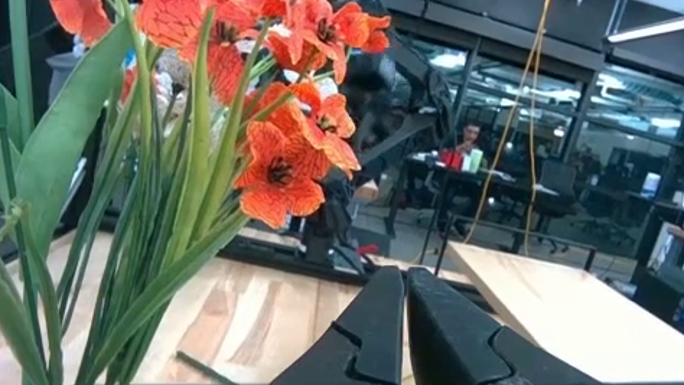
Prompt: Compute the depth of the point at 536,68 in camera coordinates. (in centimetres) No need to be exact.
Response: 400 cm

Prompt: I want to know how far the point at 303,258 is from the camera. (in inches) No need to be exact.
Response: 30 in

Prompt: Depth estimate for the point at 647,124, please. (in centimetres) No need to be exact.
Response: 407 cm

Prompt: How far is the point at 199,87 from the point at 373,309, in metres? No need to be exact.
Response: 0.09 m

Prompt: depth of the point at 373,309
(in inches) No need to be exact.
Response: 3 in

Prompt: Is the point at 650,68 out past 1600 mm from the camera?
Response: yes

